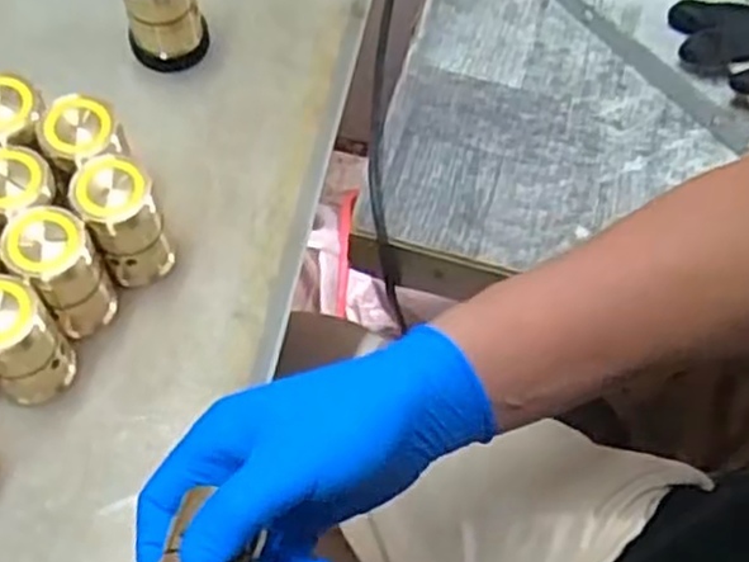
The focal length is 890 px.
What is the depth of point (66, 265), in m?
0.414
